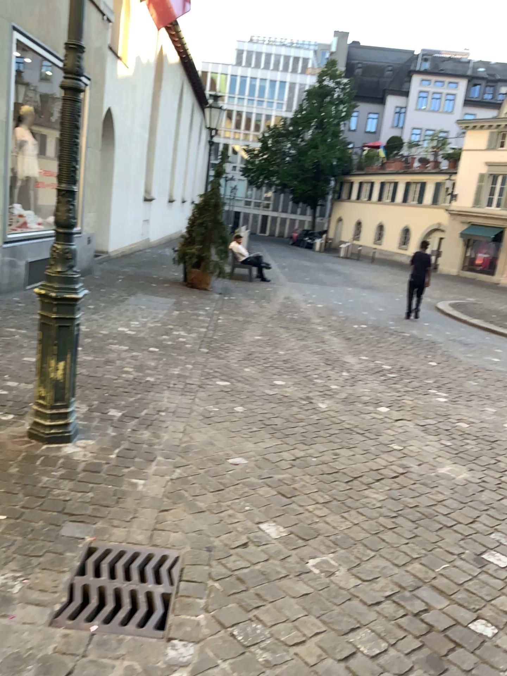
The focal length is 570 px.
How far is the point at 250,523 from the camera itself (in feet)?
8.37

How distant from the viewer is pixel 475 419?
4.73 meters

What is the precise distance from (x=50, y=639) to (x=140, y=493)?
3.22 feet

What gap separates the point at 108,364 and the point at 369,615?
3321 mm

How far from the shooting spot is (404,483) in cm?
324

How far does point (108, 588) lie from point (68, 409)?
63.7 inches

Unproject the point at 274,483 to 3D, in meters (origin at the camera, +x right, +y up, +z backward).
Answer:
(0.12, -0.81, -3.01)

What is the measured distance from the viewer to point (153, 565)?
2.14 metres

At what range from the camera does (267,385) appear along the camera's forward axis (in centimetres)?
491

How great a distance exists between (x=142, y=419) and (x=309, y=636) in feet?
6.74

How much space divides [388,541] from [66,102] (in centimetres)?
264

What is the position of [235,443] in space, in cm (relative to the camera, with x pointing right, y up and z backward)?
(-11, -70, -349)

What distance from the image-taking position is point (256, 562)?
2.24 meters

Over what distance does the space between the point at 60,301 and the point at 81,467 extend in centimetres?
86

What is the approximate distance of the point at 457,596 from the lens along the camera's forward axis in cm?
222

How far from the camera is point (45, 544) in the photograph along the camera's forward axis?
7.05ft

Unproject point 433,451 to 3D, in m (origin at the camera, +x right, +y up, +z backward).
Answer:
(1.22, -0.82, -3.84)

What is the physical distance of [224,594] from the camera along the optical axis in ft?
6.60
